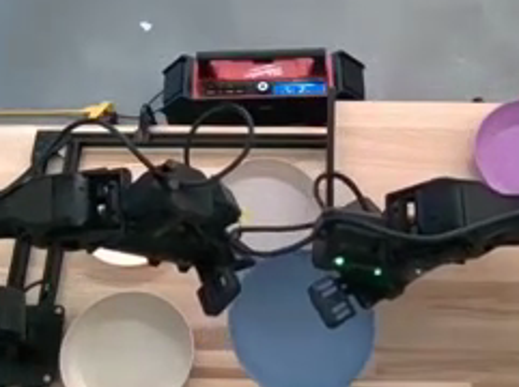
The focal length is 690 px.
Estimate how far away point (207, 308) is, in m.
0.77
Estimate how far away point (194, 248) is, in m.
0.79
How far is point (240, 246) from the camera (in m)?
0.88
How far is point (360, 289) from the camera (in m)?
0.79
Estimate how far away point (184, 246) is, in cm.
77.9
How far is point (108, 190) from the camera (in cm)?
71.2
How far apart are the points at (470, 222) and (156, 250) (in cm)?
34.5
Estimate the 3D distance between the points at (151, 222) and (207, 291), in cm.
11.4
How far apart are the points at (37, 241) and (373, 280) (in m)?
0.36
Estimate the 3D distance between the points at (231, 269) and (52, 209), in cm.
20.3
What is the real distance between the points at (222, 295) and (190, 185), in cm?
13.3
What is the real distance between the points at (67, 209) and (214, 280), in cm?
17.8
